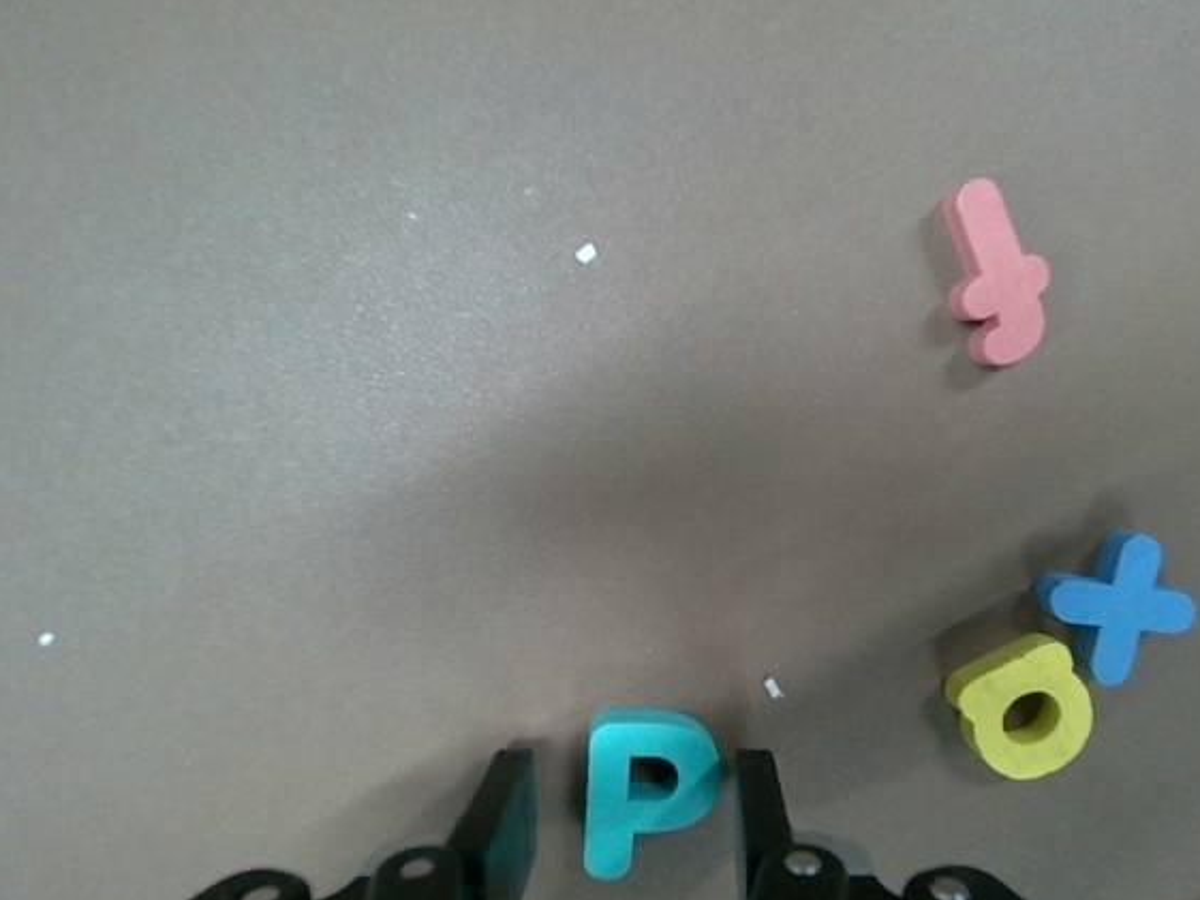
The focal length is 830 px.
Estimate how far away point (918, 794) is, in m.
0.168
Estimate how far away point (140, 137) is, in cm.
14.3
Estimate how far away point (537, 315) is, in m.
0.151
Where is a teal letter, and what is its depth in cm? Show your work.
Position in the image: (640, 787)
Edges: (584, 792), (717, 797)
Size in the image = √((717 − 584)² + (797 − 792)²) = 133 px
True size ≈ 2.5 cm
Depth = focal length × true size / size in the image = 830 × 2.5 / 133 = 15.6 cm
